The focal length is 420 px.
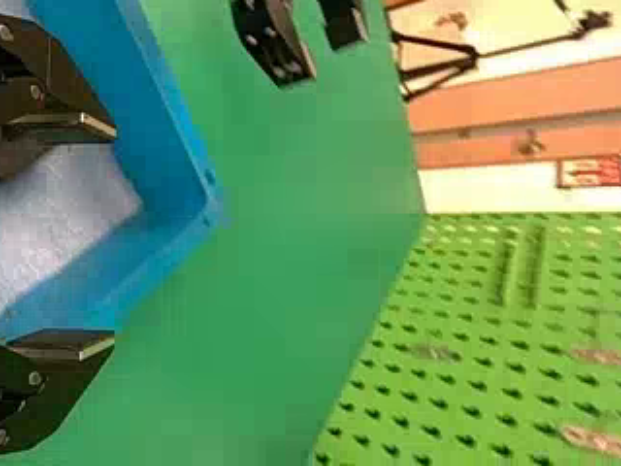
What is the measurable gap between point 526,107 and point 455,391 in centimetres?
142.9

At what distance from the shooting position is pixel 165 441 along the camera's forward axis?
17.35 inches

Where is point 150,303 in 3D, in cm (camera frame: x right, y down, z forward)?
(-16.4, 7.2, 42.0)

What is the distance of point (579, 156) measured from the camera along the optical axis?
1.373 meters

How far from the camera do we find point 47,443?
0.336 meters

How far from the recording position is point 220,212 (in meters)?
0.371

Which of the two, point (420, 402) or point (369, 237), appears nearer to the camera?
point (420, 402)

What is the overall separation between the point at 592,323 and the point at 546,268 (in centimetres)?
14.6

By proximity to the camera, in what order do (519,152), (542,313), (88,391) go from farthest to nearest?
1. (519,152)
2. (542,313)
3. (88,391)

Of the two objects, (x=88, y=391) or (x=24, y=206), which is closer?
(x=24, y=206)

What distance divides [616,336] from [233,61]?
28.52 inches

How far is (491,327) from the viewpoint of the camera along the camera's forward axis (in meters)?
0.782

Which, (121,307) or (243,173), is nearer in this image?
(121,307)

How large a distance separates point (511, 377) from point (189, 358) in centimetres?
52.0

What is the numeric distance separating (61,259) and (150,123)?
13.2 cm

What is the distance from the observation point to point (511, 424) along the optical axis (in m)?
0.638

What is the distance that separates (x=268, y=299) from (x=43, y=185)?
1.079 feet

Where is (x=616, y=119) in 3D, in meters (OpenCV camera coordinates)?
(1.019, -0.380, 1.427)

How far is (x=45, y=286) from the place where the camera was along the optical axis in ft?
1.019

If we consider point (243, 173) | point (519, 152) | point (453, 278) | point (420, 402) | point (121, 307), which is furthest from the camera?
point (519, 152)

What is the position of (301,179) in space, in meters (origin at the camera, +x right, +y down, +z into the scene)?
(-0.014, -0.081, 0.643)

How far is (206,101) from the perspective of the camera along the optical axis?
0.478 m

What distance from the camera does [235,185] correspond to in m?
0.522
